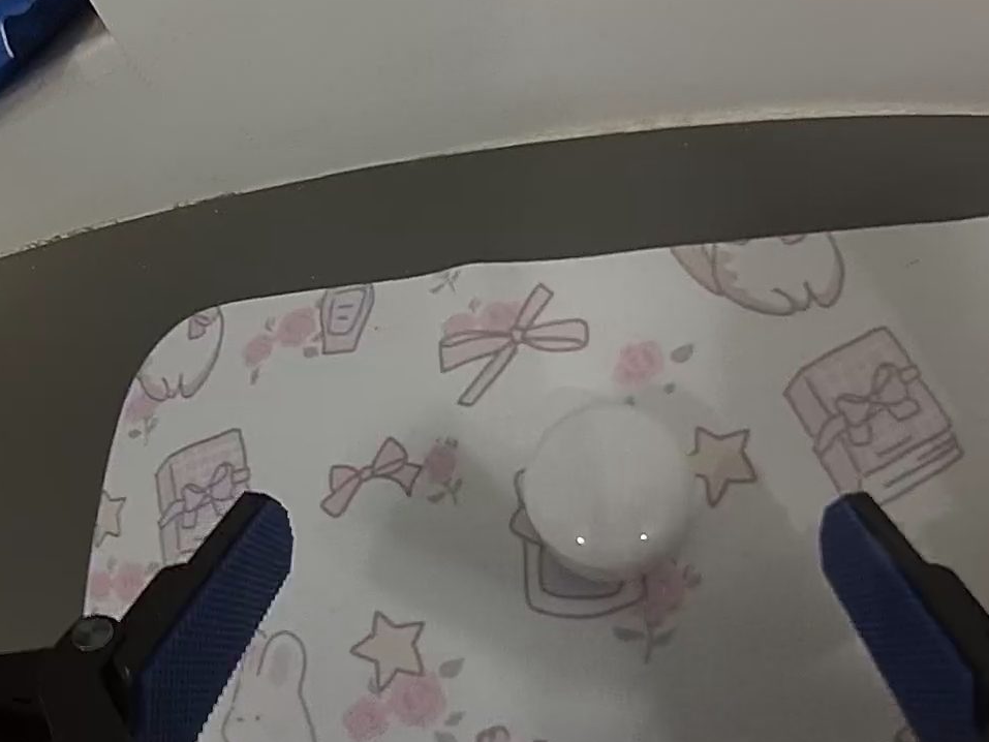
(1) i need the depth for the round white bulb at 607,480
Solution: 0.119 metres
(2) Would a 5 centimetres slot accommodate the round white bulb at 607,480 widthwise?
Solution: Yep
